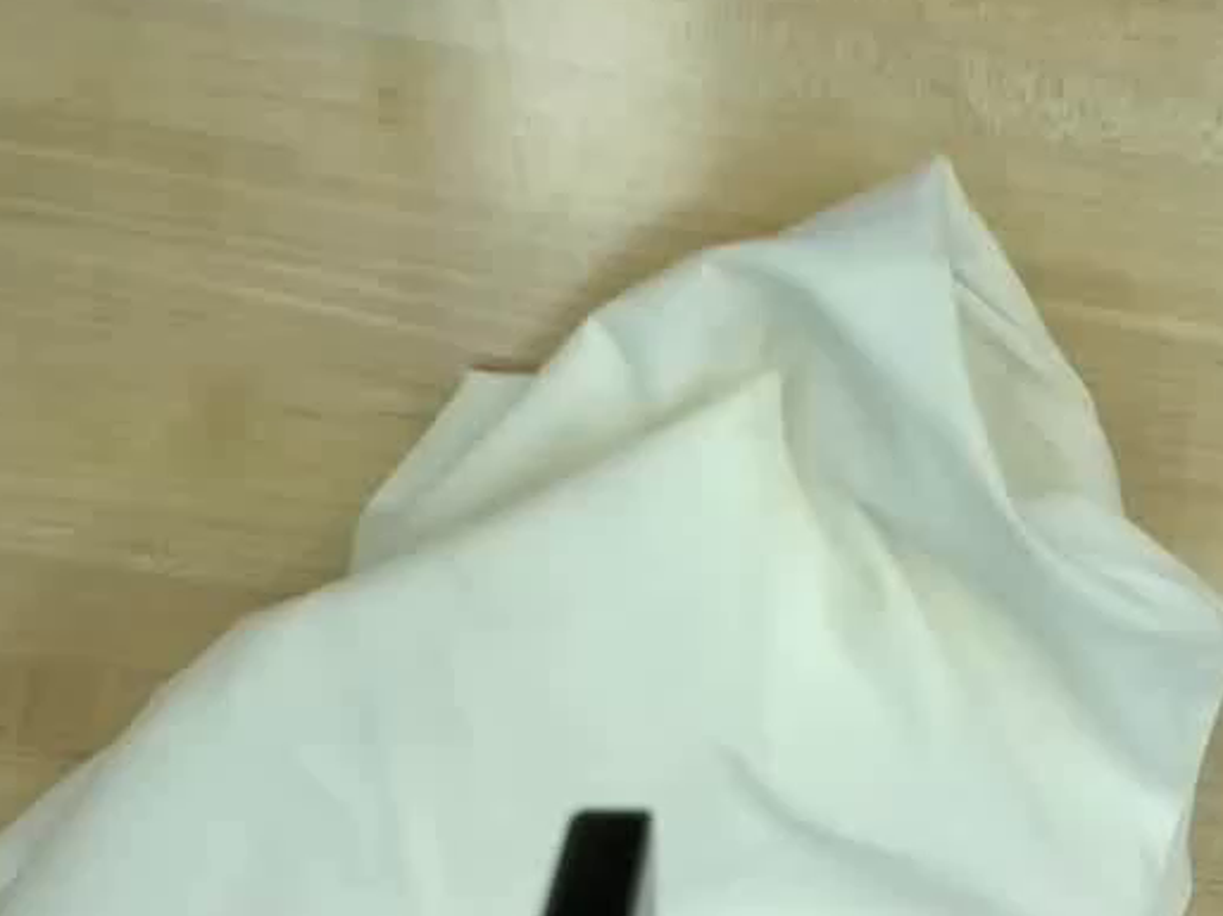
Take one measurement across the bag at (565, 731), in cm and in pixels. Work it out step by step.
Actual span ≈ 22.3 cm
Edges: (126, 733), (1208, 729)
Apparent span = √((1208 - 126)² + (733 - 729)²) = 1082 px
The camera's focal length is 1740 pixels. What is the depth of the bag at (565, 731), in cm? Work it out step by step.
Distance = focal length · actual span / apparent span = 1740 · 22.3 / 1082 = 35.9 cm
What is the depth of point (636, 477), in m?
0.339
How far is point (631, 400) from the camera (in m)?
0.362
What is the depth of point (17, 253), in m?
0.388
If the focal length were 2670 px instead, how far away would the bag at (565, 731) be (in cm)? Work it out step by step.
Distance = focal length · actual span / apparent span = 2670 · 22.3 / 1082 = 55.0 cm
